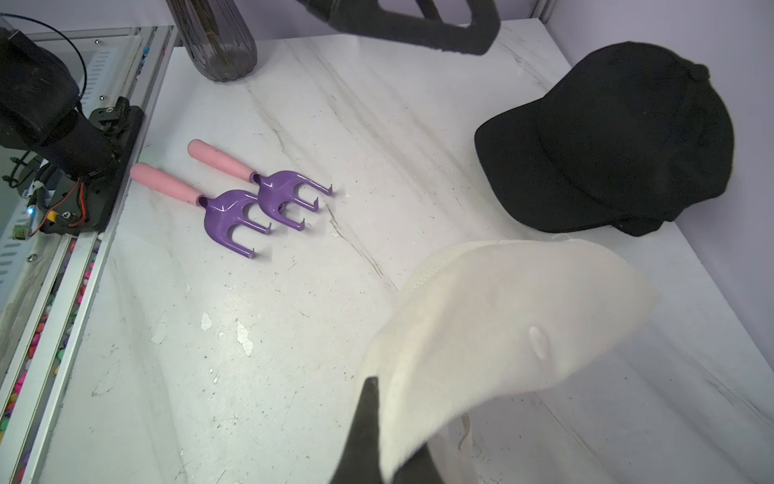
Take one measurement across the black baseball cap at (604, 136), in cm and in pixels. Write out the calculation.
Real size ≈ 20.4 cm
Opposite edges: (569, 72), (654, 229)
Size in the image = √((654 − 569)² + (229 − 72)²) = 179 px
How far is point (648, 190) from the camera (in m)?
0.28
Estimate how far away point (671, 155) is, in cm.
25.3
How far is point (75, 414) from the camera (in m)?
0.26
